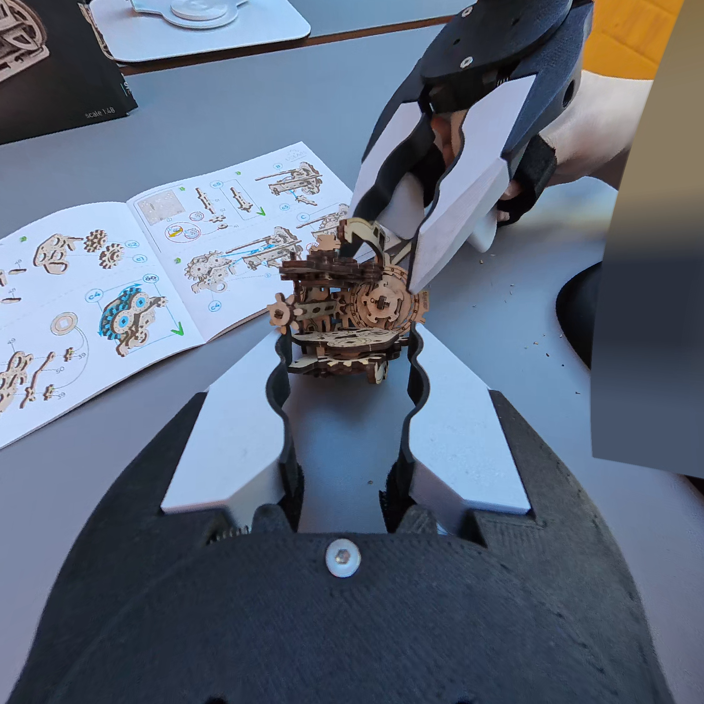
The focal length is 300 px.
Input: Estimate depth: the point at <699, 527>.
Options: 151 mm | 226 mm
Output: 151 mm
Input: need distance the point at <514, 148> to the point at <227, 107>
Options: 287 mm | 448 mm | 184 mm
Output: 287 mm
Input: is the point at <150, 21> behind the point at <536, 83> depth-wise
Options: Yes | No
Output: Yes
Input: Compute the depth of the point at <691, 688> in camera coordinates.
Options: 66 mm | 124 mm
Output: 124 mm
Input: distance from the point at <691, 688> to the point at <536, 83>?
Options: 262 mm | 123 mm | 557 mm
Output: 262 mm
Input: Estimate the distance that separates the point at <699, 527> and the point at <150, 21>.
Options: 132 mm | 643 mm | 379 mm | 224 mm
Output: 643 mm
